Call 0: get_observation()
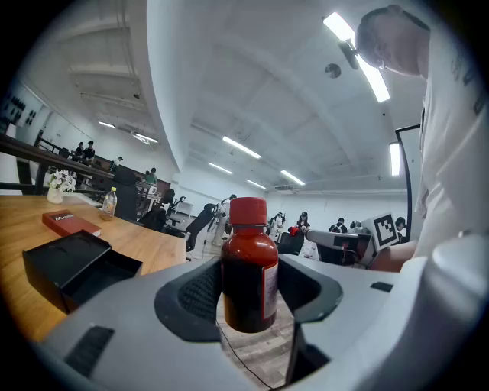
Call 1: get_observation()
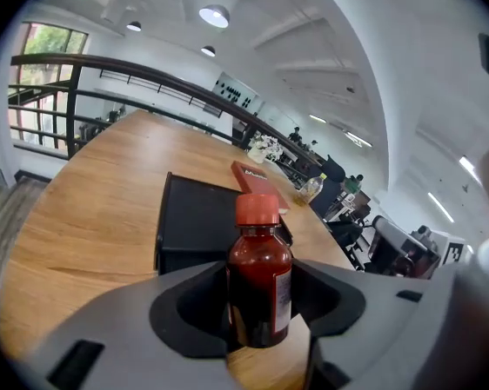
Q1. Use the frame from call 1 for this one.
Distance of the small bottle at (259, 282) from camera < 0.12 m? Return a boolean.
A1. True

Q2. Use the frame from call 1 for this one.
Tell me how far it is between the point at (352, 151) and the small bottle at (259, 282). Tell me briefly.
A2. Somewhere around 6.2 m.

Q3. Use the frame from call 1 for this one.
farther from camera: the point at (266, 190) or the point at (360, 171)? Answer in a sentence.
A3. It's the point at (360, 171).

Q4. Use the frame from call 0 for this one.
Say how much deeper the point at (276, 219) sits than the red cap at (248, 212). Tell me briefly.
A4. Something like 4.6 m.

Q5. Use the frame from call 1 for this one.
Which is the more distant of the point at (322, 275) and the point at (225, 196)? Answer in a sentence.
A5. The farther one is the point at (225, 196).

